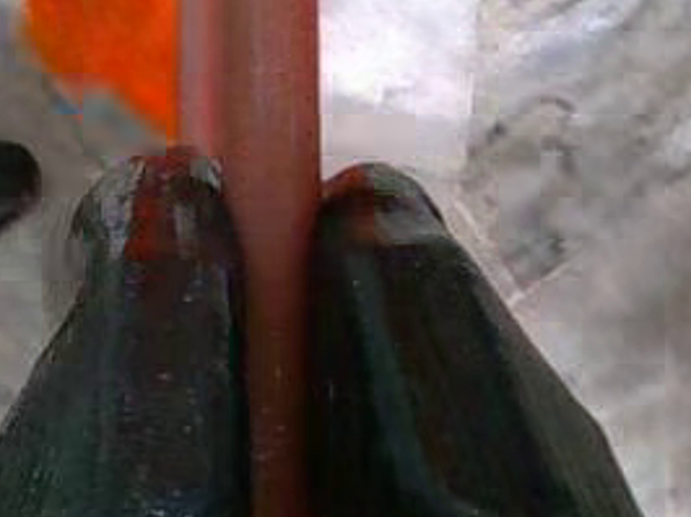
How far from the camera would you say point (242, 35) is (inches)? Roughly is fine.
Answer: Depth: 4 inches.
What depth would a depth sensor at the camera report for point (637, 370) (inches)? Roughly is fine.
Answer: Somewhere near 31 inches.
Give me the depth of point (645, 151). Report lengths in inches. Roughly is fine.
Answer: 33 inches.
How far is point (235, 110) from point (637, 370) (inches)? Roughly is fine.
Answer: Just about 29 inches.
Depth reading at point (14, 435) (inches)? Roughly is fine.
Answer: Approximately 3 inches.
